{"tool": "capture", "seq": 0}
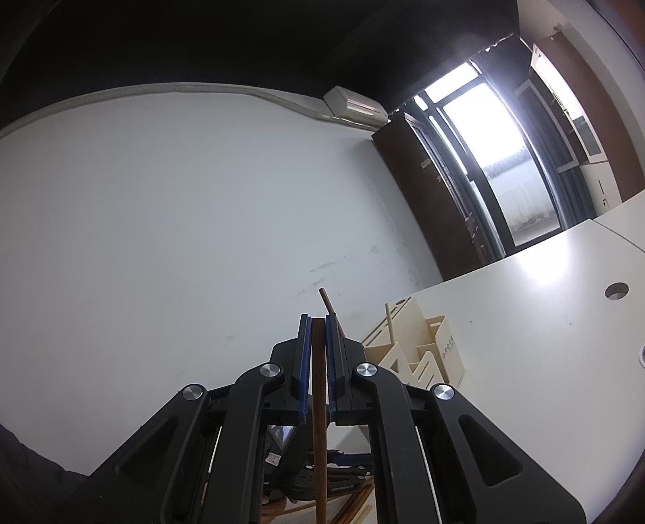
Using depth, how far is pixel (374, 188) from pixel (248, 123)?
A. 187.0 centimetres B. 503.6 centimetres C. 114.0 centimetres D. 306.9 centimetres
C.
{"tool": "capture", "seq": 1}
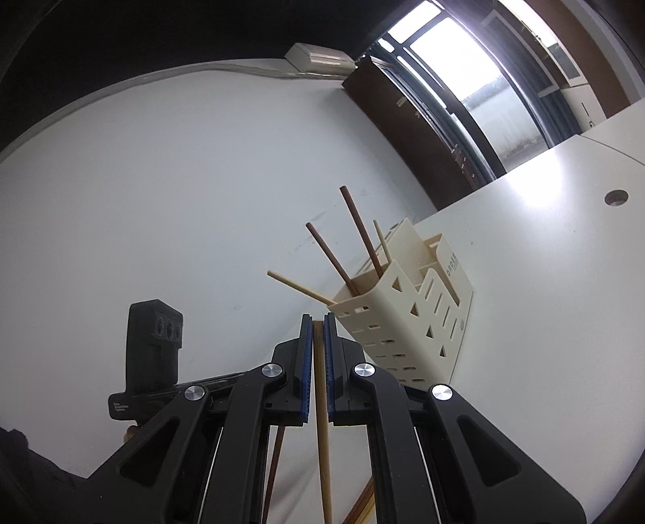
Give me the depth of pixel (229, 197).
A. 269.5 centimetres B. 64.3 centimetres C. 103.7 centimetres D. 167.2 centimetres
C.
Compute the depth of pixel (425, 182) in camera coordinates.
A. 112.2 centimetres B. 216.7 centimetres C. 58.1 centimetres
B.
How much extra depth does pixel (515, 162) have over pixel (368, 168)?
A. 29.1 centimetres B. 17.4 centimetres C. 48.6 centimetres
C.
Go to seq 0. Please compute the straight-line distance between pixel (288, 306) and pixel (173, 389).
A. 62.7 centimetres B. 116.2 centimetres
A.
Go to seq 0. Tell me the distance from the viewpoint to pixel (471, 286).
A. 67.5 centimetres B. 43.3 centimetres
A.
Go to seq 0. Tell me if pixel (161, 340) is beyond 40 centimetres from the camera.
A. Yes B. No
A.
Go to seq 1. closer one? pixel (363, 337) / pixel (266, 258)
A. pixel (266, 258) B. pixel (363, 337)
B.
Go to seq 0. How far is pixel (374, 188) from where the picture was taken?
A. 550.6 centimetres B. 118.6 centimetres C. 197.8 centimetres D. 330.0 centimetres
C.
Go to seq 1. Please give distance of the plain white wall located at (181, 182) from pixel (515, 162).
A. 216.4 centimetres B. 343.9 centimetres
B.
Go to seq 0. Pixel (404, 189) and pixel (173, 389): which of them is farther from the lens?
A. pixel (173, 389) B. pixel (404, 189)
B.
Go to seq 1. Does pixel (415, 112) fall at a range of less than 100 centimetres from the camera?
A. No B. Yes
A.
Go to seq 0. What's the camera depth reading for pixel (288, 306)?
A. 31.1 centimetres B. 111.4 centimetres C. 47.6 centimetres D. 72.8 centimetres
B.
